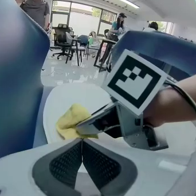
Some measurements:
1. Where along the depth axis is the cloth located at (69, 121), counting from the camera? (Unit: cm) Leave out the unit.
20.3
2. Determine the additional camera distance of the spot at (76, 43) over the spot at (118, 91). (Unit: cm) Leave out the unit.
172.8
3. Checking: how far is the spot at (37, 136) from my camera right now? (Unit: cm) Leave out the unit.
19.7
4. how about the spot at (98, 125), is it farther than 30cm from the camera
no
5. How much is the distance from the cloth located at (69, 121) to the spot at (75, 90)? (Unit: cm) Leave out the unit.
24.6
